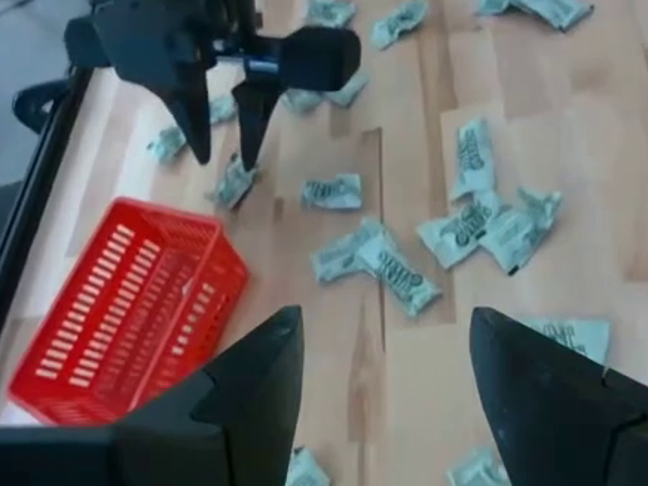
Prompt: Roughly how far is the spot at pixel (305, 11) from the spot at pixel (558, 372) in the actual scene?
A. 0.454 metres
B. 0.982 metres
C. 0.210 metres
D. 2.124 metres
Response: A

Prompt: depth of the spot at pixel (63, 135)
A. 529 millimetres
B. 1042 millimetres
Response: A

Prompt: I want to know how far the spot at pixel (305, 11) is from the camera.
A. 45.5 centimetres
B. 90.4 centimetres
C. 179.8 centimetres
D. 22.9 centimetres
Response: A

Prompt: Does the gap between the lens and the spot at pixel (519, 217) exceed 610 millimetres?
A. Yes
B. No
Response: B

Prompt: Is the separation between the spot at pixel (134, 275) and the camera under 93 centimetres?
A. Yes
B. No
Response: A

